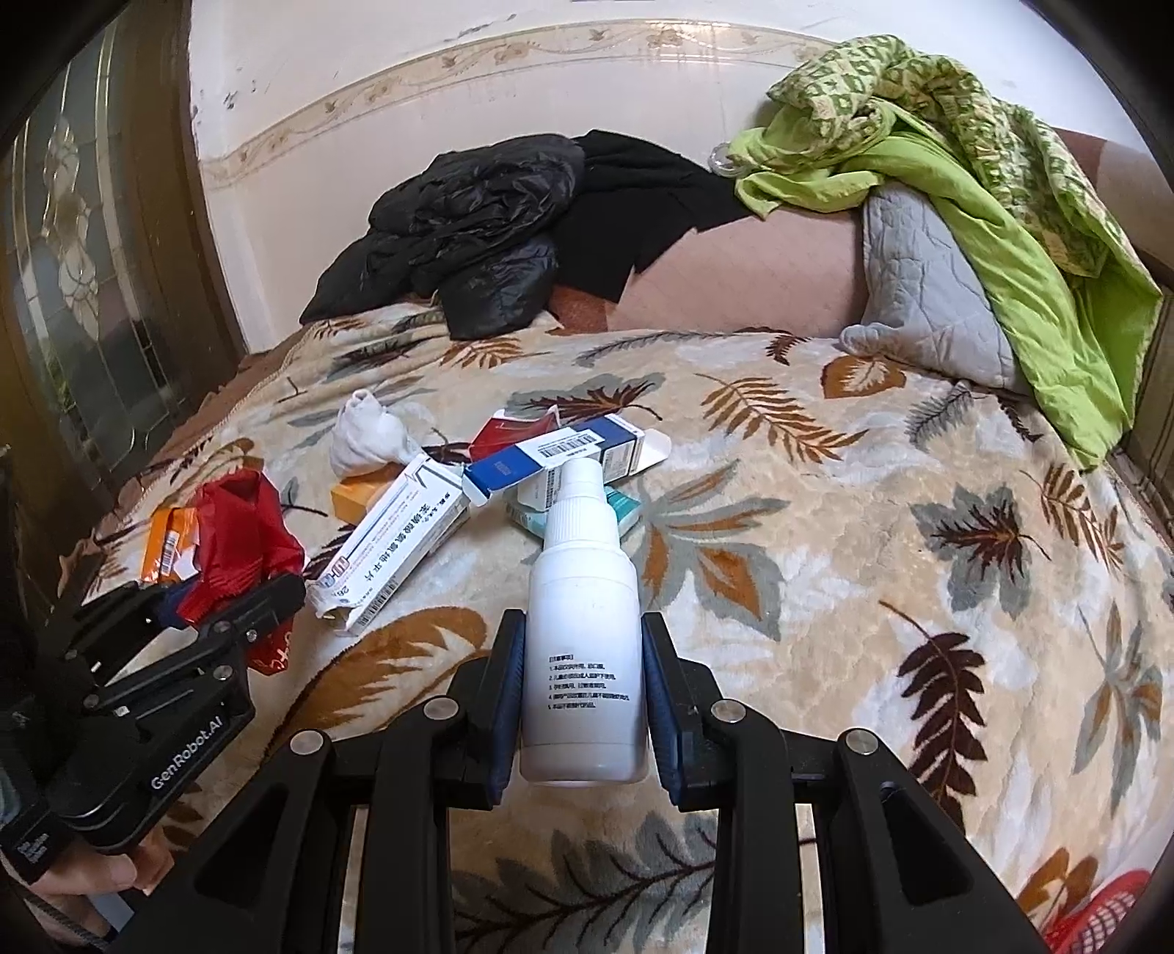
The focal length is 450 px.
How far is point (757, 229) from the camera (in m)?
0.528
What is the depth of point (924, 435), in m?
0.335
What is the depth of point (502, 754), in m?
0.074
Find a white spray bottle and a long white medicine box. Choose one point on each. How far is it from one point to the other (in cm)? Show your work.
White spray bottle: at (584, 632), depth ≈ 10.2 cm
Long white medicine box: at (397, 544), depth ≈ 24.4 cm
Offset in the image plane ≈ 10.6 cm
Depth offset = 24.4 - 10.2 = 14.2 cm
Distance = √(offset in the image plane² + depth offset²) = √(10.6² + 14.2²) = 17.7 cm
